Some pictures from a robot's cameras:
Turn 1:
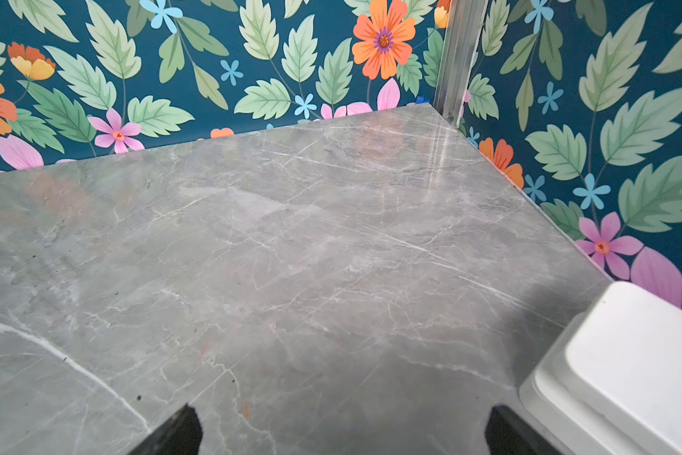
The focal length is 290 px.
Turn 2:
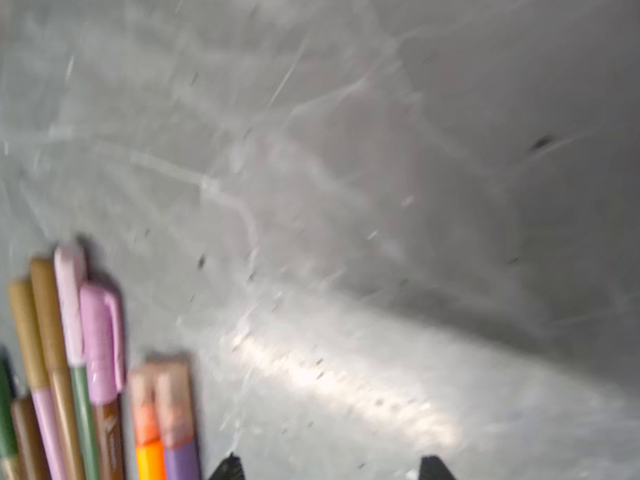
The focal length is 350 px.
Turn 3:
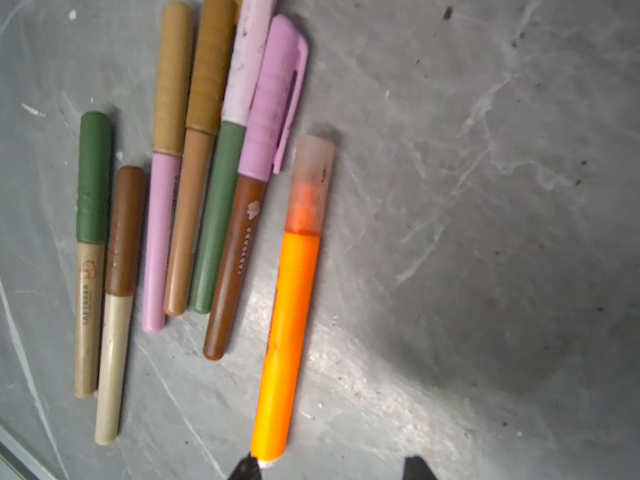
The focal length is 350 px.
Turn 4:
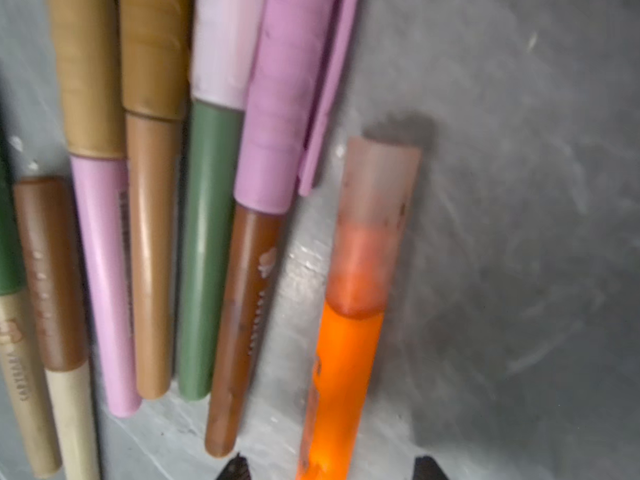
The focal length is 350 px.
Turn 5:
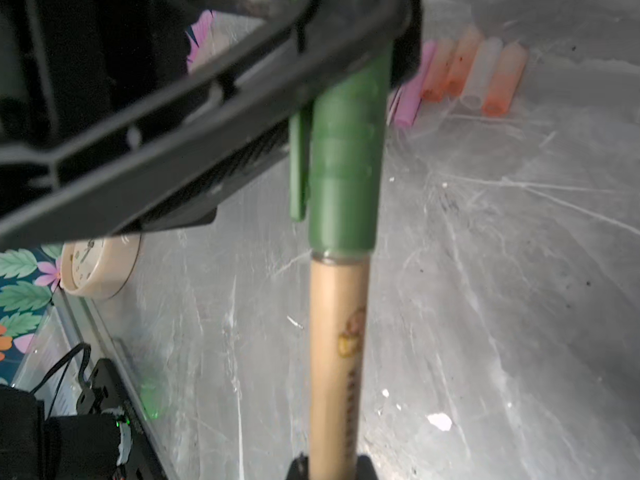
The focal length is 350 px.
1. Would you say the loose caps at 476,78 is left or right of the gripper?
right
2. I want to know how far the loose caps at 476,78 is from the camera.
0.220 m
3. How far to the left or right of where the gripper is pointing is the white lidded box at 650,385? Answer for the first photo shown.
0.132 m to the right
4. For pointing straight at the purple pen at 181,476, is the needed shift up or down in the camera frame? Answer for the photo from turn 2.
down
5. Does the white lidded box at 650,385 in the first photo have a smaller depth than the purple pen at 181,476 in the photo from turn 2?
yes
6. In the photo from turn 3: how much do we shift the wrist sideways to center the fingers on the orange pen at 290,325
0.014 m to the left
